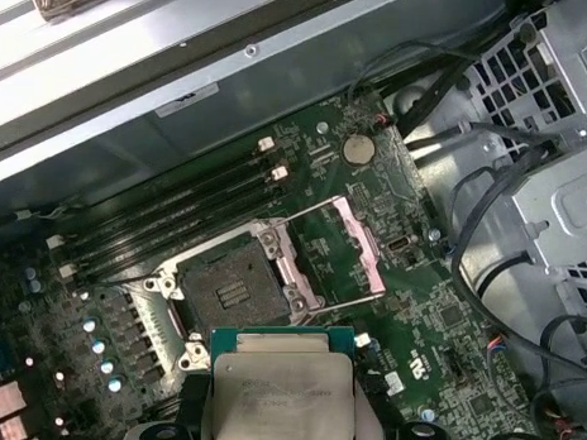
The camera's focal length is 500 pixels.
> Find the depth of the cpu cover seen at (361,242). I need it in centimeters. Digits only.
32.8
> Check whether the distance from the camera to pixel (262,109) is below 10 cm. Return a boolean.
False
> For pixel (313,162) and pixel (118,172), how much farther from the camera is the first? I need it in centimeters. Digits only.
4.4
